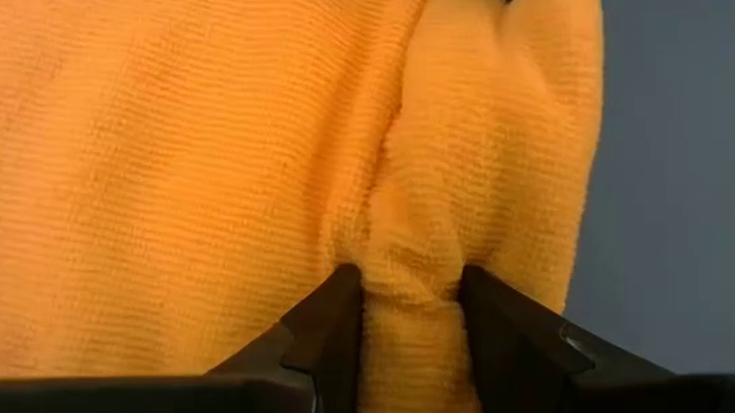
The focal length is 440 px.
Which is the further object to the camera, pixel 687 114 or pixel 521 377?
pixel 687 114

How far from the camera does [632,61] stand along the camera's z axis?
0.110 m

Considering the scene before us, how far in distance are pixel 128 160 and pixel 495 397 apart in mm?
102

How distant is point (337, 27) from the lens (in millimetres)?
111

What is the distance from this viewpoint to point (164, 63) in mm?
113

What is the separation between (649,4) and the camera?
0.112 metres

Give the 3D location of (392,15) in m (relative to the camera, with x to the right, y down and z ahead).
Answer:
(0.006, -0.048, 0.110)

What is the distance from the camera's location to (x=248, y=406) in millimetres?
36

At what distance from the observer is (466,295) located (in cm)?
9.6

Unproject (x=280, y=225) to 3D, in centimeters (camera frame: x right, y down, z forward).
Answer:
(-2.0, 0.5, 10.2)

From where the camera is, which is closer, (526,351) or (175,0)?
(526,351)

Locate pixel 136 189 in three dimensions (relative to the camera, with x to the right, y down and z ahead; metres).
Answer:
(-0.057, -0.004, 0.107)

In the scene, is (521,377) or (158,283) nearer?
(521,377)

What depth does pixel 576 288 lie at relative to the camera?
0.103 meters

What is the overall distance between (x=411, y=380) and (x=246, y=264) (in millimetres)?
45

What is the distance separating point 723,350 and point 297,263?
4.21 inches

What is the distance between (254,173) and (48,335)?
60 mm

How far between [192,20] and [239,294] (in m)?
0.071

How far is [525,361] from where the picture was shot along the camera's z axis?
69 millimetres

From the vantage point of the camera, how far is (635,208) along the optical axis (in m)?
0.106

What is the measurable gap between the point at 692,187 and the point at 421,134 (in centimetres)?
7.3
